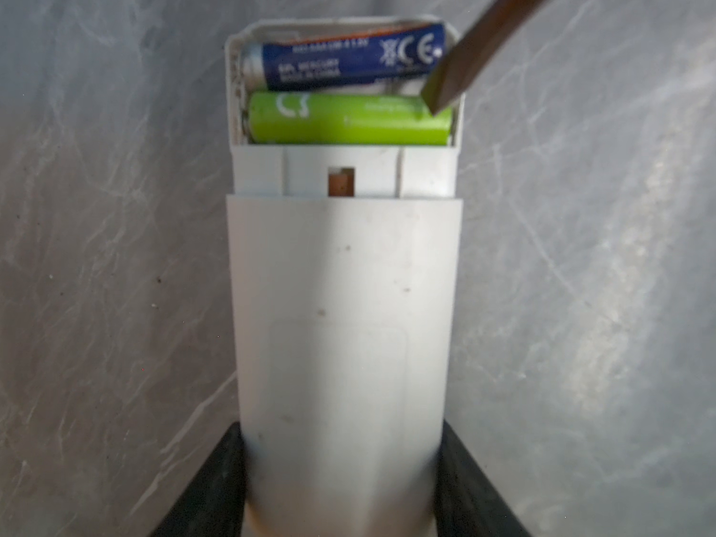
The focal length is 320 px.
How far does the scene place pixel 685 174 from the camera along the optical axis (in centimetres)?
7.5

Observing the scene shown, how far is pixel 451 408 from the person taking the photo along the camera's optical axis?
0.320 feet

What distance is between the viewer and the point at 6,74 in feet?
0.36

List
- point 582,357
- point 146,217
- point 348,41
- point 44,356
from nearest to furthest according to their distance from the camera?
point 348,41
point 582,357
point 146,217
point 44,356

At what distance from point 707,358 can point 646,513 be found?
0.139ft

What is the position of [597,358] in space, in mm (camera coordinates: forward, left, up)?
(86, -61, -21)

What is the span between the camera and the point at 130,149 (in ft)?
0.34

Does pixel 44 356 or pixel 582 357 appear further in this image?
pixel 44 356

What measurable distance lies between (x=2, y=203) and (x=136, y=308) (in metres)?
0.07

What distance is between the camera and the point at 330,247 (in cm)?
6.8

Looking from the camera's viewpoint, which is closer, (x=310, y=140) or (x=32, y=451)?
(x=310, y=140)

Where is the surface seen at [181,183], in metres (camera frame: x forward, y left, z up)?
(0.103, 0.059, 0.027)

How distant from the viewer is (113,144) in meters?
0.11

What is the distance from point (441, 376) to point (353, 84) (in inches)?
2.64

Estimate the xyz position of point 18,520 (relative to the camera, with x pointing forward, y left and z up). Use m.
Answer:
(0.164, 0.181, -0.125)

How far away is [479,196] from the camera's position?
84 mm

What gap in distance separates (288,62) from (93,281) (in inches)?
4.49

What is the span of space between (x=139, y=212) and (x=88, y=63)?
50mm

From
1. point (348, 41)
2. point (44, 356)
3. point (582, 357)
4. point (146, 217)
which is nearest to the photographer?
point (348, 41)

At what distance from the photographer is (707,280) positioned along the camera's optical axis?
0.08 m

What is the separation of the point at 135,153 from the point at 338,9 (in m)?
0.08

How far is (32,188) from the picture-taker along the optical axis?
11.8 centimetres
